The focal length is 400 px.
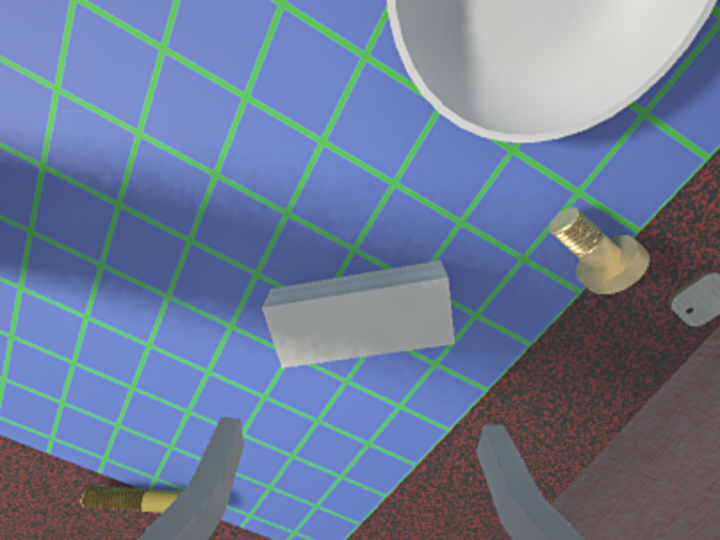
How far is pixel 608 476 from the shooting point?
1.334m

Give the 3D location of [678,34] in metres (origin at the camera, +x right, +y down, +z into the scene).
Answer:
(0.117, -0.086, 0.161)

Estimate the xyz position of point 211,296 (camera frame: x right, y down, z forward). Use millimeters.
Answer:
(-91, 17, 238)

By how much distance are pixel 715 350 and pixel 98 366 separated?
1.445m

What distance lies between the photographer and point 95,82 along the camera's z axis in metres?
0.192

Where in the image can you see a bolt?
(599, 253)

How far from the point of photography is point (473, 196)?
0.213m

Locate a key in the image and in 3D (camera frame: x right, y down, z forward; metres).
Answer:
(713,291), at (0.195, 0.013, 0.232)

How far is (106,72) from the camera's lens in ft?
0.624

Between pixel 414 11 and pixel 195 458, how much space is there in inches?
12.49

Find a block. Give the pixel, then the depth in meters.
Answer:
(360, 314), 0.215 meters

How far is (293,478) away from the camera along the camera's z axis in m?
0.301

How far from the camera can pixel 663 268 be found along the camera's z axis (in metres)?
0.230

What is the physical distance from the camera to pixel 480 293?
9.26 inches

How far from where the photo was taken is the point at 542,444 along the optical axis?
28.4cm

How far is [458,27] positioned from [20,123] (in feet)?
0.716
